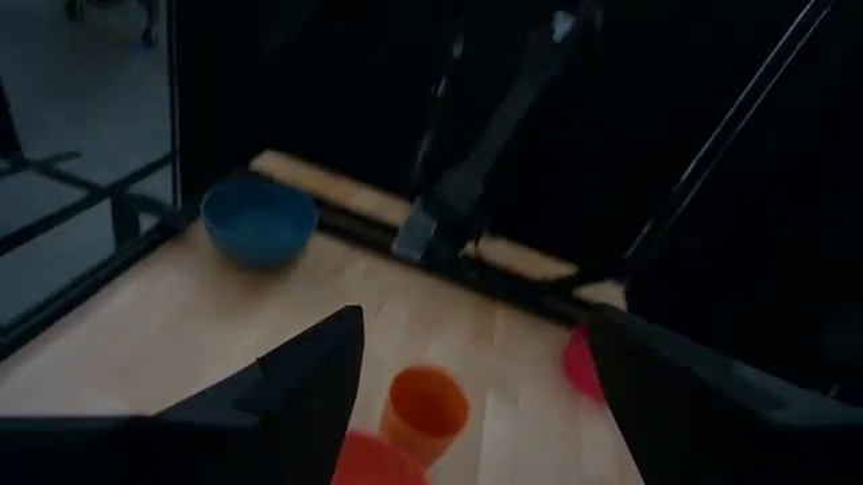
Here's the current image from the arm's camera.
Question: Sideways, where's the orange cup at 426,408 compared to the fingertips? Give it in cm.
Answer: left by 1.9

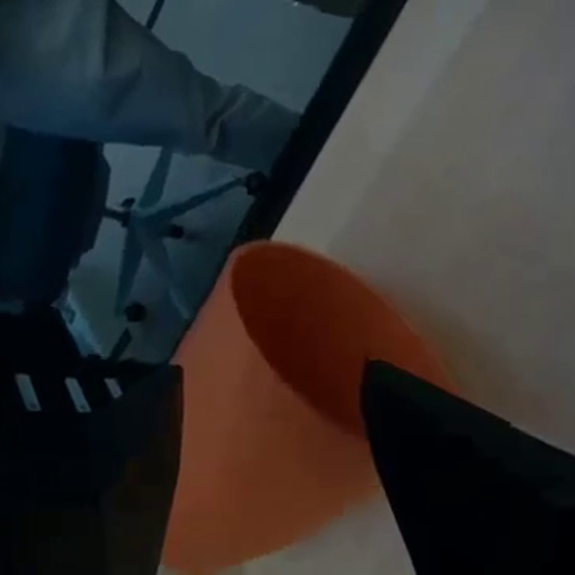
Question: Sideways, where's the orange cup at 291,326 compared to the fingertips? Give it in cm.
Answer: right by 1.3

